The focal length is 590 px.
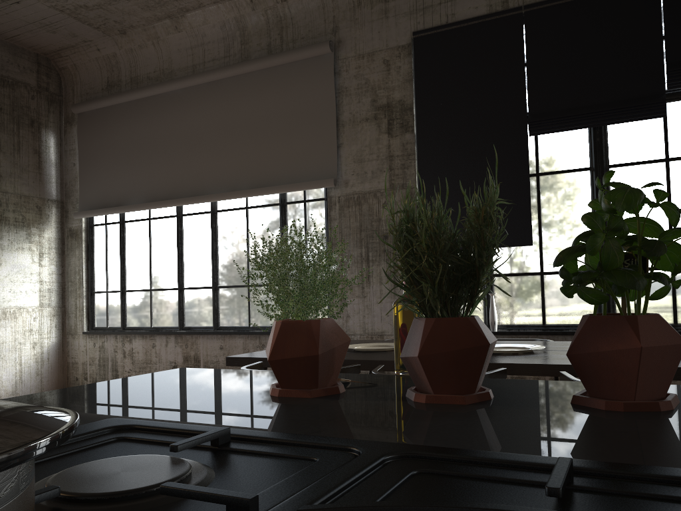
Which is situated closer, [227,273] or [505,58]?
[505,58]

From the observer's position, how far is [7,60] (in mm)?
8525

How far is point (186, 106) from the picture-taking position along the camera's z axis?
8134 millimetres

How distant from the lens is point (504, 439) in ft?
2.00

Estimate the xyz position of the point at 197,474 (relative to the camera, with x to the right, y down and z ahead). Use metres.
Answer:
(-0.12, 0.17, 0.50)

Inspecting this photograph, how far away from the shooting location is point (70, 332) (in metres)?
9.16

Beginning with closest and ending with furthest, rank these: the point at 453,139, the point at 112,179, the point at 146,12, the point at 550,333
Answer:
the point at 550,333
the point at 453,139
the point at 146,12
the point at 112,179

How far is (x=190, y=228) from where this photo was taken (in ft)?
27.1

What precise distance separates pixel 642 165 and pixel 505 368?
354cm

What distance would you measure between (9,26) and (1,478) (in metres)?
9.63

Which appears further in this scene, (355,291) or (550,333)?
(355,291)

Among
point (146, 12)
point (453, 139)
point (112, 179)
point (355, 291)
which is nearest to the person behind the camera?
point (453, 139)

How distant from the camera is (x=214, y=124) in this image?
26.0ft

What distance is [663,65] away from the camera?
5.60 m

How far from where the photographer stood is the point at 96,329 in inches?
355

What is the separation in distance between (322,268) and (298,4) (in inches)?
283

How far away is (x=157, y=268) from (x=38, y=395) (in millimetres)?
7814

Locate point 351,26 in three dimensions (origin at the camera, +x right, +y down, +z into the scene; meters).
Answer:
(0.13, -2.97, 7.08)

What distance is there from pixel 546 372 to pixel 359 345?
5.77 ft

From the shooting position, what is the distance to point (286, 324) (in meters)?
0.92

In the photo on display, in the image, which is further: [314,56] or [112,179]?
[112,179]

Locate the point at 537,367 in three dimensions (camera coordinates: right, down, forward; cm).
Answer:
(112, 53, 334)

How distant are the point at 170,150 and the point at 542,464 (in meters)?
8.41
